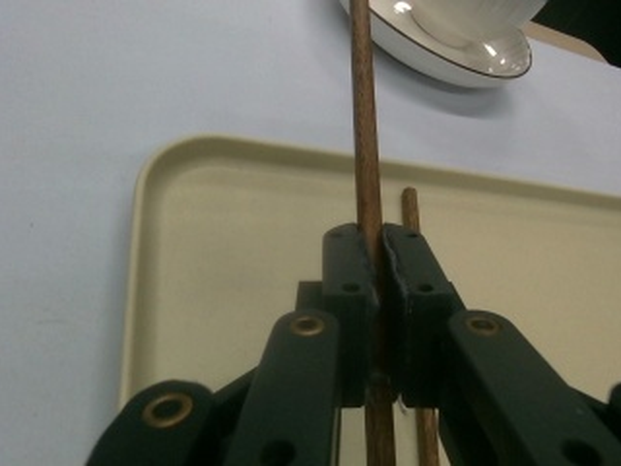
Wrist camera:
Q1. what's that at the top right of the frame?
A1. It's a white cup or bowl on a saucer with a dark rim.

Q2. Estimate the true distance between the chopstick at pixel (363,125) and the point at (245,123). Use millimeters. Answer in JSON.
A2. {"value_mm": 112}

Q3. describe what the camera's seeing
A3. A black gripper holds a thin brown wooden stick over a beige tray with another stick on it, with white dishware behind on a pale surface.

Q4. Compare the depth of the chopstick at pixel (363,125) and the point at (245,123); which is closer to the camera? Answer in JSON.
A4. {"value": "chopstick at pixel (363,125)"}

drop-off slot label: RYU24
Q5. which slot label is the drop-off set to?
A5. Slot RYU24

